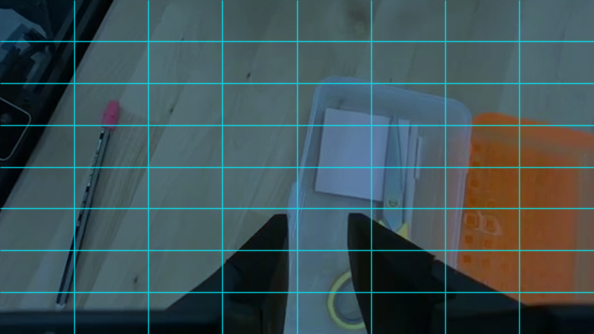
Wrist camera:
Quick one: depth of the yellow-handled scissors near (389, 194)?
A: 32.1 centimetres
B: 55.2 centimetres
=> A
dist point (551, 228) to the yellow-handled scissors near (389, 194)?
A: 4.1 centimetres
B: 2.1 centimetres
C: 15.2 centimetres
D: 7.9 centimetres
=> C
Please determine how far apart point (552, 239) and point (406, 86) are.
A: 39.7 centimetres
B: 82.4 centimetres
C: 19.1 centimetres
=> C
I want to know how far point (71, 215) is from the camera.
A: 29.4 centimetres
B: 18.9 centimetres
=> A
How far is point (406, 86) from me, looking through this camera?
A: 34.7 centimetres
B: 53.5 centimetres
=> A
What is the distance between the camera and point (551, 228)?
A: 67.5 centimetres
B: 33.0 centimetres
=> B
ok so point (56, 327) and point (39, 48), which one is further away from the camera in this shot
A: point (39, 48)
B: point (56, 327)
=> A
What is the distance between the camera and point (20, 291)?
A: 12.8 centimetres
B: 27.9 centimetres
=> B
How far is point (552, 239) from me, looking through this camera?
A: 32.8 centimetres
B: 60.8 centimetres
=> A
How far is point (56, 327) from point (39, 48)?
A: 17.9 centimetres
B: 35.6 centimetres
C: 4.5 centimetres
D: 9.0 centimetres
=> B
